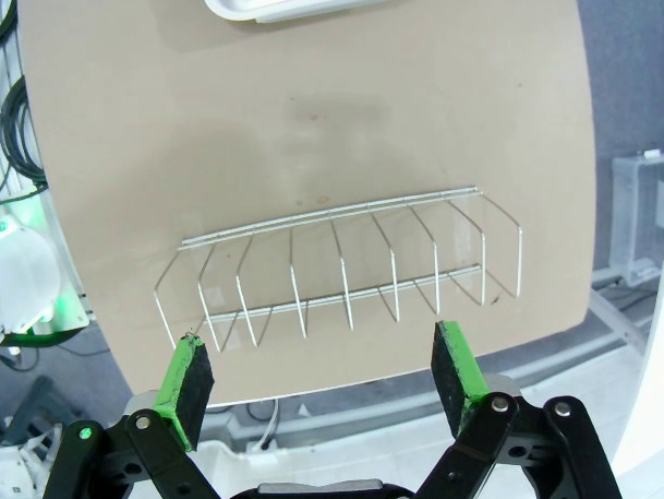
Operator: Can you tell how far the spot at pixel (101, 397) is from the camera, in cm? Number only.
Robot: 150.2
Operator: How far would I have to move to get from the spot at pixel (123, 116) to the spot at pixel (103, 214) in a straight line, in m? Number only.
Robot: 0.104
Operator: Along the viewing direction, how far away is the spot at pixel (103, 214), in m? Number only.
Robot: 0.363
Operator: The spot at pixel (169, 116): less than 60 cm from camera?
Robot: Yes.
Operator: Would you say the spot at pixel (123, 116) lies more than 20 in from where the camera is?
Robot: No.
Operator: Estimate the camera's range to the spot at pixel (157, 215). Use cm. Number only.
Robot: 36.8
